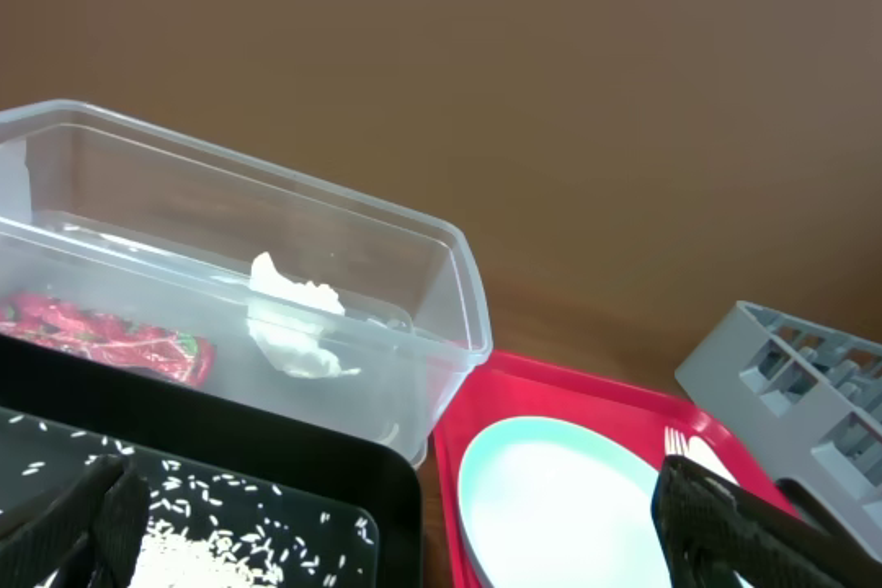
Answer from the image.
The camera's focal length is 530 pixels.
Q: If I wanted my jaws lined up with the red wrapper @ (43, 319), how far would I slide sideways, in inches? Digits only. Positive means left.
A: +8.3
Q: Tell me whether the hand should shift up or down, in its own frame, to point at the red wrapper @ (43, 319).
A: down
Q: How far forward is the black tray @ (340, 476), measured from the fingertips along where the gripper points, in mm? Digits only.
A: 144
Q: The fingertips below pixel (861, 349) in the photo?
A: yes
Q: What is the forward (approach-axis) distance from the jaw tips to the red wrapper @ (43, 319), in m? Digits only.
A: 0.199
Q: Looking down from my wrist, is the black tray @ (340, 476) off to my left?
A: yes
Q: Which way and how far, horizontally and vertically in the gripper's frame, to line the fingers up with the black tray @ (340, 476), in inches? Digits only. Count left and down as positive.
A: [+1.3, +5.6]
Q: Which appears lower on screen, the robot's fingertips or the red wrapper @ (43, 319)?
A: the robot's fingertips
